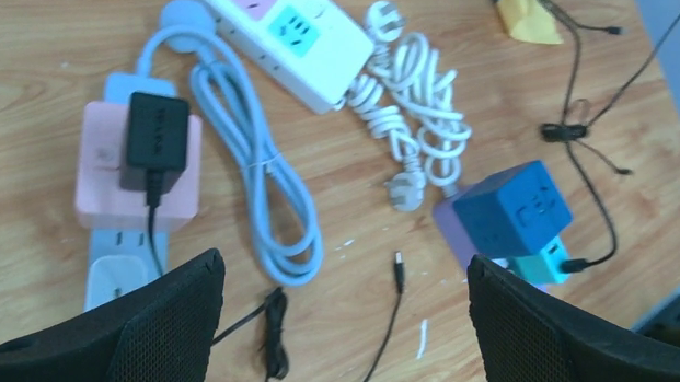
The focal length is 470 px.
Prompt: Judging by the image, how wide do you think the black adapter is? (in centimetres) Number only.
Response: 2.5

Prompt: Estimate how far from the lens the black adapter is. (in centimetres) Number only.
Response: 20.3

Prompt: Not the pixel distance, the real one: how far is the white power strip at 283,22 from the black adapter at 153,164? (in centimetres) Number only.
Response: 20.7

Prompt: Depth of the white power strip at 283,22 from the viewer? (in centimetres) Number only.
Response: 36.7

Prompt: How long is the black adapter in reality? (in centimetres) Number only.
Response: 4.8

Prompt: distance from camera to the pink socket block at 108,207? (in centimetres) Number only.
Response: 23.6

